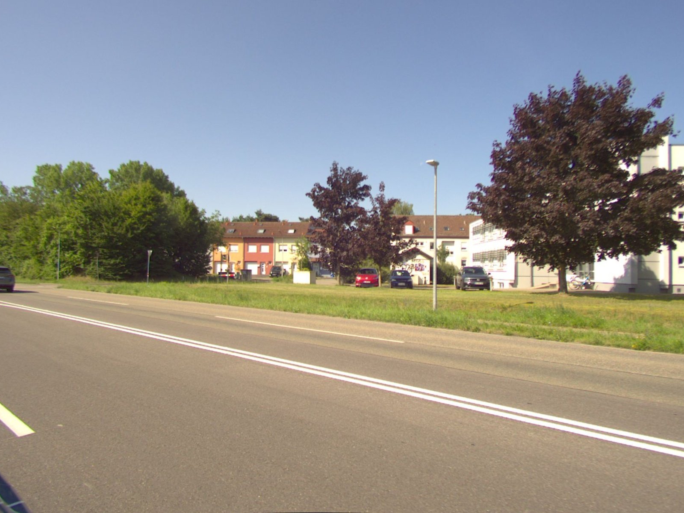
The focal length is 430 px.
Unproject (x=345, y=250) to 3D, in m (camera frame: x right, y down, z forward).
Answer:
(0.23, -0.42, 33.15)

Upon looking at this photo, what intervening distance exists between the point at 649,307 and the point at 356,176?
22646mm

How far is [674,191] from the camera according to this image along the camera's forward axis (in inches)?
742

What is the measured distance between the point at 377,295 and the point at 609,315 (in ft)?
39.6

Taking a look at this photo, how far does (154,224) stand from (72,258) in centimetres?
918

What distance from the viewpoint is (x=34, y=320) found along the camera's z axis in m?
10.8

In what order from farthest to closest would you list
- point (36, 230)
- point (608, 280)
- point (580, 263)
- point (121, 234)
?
point (36, 230)
point (121, 234)
point (608, 280)
point (580, 263)

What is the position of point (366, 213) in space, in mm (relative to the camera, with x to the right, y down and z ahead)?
(1722, -2953, 30504)

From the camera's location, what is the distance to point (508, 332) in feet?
34.5

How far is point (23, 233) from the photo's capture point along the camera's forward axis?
43.8 m

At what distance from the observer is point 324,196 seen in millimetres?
34031

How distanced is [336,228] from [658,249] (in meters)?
21.1

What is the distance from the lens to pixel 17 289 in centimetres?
2083

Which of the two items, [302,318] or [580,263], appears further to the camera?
[580,263]

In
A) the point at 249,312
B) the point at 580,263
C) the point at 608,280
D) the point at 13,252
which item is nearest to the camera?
the point at 249,312

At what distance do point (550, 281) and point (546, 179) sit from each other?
19.1 meters

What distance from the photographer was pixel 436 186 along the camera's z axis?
1572 centimetres

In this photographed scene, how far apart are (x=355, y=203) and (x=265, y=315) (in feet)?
69.0

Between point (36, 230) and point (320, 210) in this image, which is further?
point (36, 230)

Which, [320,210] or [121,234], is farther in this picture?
[121,234]

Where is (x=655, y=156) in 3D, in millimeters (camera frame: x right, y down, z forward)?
(20075, -6250, 28544)

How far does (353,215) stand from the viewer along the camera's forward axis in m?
33.7

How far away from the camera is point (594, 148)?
18.7 m
